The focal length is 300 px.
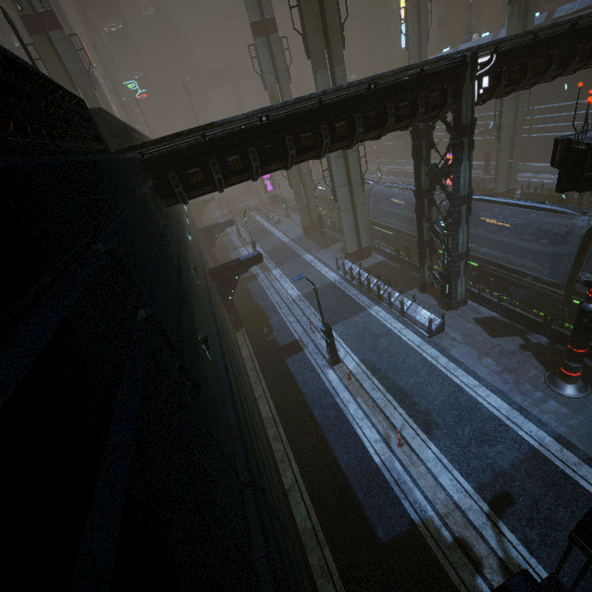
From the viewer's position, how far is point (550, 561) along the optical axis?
7.96 m

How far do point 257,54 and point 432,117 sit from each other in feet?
70.2

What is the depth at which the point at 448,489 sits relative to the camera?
392 inches

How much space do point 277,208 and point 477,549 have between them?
46793mm

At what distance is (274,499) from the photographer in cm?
735

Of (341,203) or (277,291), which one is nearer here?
(341,203)

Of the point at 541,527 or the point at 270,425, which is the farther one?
the point at 270,425

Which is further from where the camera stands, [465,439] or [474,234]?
[474,234]

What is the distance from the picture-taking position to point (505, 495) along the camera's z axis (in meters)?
9.41

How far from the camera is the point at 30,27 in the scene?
2061cm

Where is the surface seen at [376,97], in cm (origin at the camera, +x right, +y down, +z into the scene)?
(281, -689, 1027)

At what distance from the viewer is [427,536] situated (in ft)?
29.7

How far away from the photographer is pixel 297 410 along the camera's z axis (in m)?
14.2

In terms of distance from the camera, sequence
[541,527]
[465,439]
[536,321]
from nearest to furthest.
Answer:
[541,527] < [465,439] < [536,321]

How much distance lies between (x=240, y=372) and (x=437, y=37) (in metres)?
73.6

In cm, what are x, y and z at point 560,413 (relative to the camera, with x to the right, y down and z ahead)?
(984, 440, 1103)

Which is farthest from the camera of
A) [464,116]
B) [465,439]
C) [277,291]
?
[277,291]

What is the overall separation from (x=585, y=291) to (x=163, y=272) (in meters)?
16.9

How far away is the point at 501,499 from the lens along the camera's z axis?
935 cm

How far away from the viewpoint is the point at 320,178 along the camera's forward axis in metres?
36.9

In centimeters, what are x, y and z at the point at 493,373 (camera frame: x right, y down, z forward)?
(878, 343, 1316)

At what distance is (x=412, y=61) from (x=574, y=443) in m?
35.5

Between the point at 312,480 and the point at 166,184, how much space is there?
1173cm
